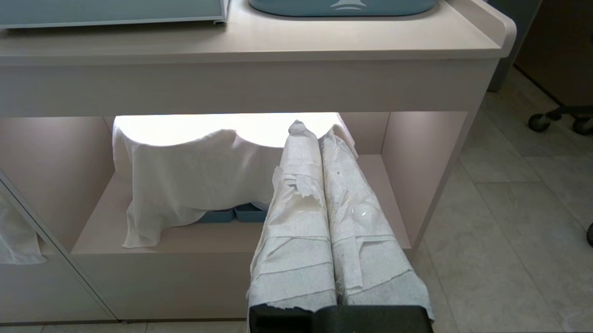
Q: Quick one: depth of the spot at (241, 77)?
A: 49.0 cm
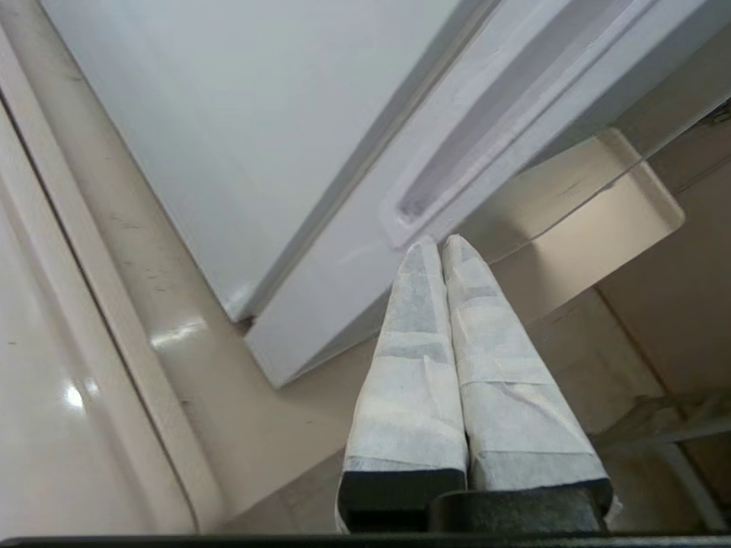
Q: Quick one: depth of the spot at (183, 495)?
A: 27.1 cm
